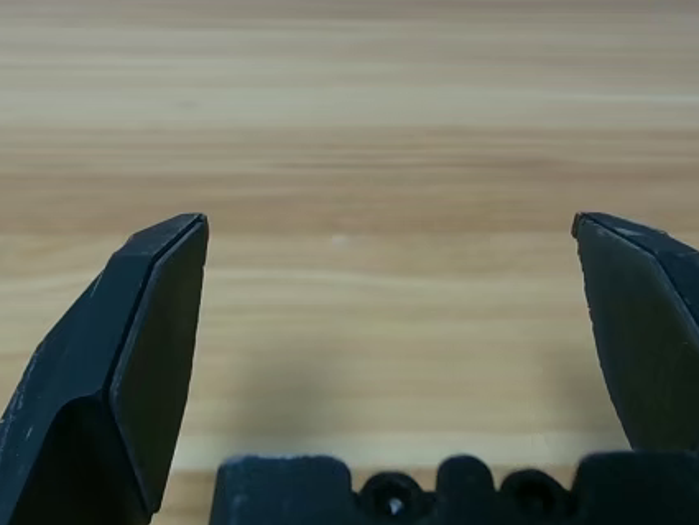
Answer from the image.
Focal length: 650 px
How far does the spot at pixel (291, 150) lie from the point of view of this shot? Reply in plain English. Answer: Estimated at 23.6 centimeters.
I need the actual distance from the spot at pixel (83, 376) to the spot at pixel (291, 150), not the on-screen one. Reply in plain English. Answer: The distance is about 16.7 centimeters.
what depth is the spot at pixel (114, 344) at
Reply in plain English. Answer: Around 8.3 centimeters.
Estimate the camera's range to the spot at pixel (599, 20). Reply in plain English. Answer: 34.3 centimeters.
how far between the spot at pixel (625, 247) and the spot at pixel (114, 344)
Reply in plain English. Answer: About 7.9 centimeters.
